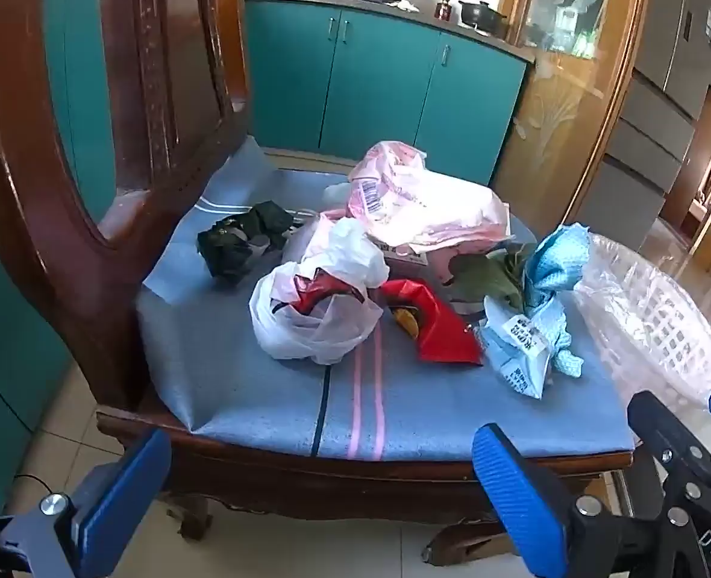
the surface at <544, 308> range from camera:
0.280 metres
depth to the white bag at <310, 310>:
0.212 metres
the surface at <455, 146> camera range:
1.617 metres
the surface at <552, 313> range from camera:
0.277 metres
the surface at <174, 28> depth estimate:
0.208 metres
distance between the white bag at <310, 310> and the surface at <544, 308>:
0.196 metres
